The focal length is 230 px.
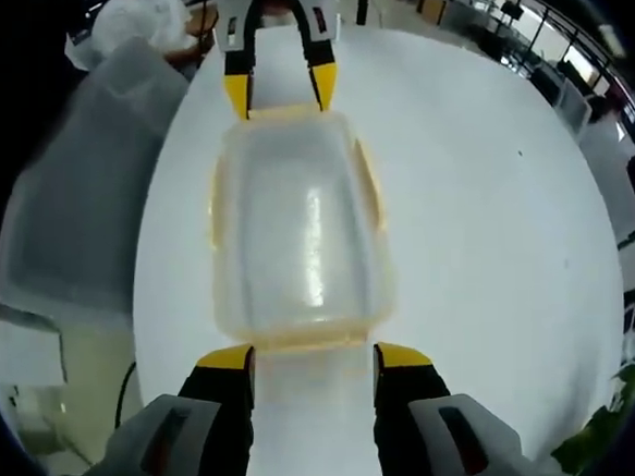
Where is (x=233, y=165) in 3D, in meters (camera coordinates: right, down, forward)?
(-0.095, -0.083, 0.242)

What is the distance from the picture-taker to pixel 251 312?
0.190 meters

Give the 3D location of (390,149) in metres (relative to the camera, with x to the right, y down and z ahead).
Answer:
(0.088, -0.106, 0.253)

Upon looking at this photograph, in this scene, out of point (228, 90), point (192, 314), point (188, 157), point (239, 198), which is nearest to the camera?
point (228, 90)

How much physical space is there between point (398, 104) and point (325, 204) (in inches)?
8.39

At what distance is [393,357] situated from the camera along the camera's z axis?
88 mm

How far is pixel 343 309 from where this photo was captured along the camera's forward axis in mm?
192

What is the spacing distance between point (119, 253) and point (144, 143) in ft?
0.560

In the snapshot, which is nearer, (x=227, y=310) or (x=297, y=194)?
(x=227, y=310)

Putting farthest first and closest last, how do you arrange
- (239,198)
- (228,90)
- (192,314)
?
(239,198), (192,314), (228,90)

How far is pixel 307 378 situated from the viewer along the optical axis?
0.171 m

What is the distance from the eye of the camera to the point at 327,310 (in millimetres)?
192

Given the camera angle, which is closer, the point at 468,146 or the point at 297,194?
the point at 297,194

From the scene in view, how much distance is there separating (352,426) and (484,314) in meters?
0.172

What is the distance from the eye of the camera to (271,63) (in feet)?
1.071

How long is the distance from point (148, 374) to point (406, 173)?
1.179 feet

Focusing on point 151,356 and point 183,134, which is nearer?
point 151,356

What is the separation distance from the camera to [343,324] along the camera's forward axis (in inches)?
7.40

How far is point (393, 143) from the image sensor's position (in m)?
0.257

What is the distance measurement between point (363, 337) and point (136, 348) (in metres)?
0.235

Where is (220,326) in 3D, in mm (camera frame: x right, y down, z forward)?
(-87, 80, 184)

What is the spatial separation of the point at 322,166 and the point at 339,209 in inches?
2.15

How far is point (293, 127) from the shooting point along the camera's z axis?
26.1cm
